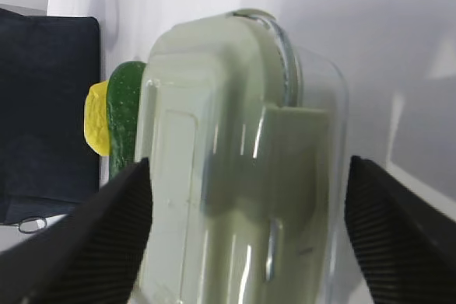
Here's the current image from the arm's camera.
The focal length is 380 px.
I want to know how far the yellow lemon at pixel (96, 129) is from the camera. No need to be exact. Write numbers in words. thirty-three centimetres
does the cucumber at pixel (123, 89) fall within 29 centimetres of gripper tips yes
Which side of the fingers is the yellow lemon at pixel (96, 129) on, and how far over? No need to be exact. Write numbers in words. left: thirteen centimetres
